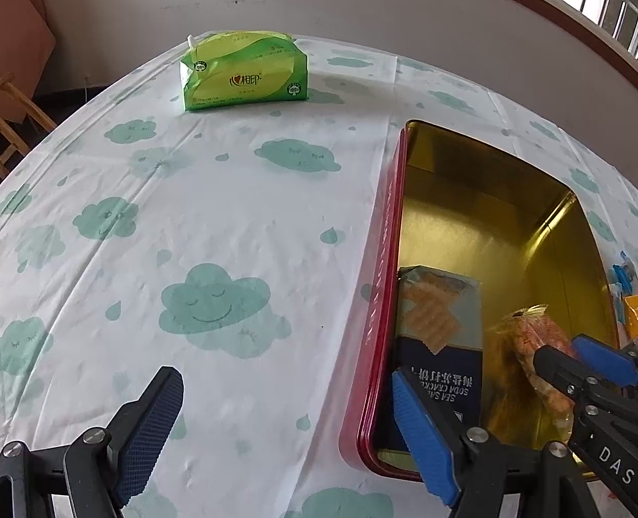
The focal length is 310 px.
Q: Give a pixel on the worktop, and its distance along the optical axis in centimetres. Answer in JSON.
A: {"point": [211, 226], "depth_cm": 20.8}
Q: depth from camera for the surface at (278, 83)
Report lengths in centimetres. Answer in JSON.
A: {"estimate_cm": 29.1}
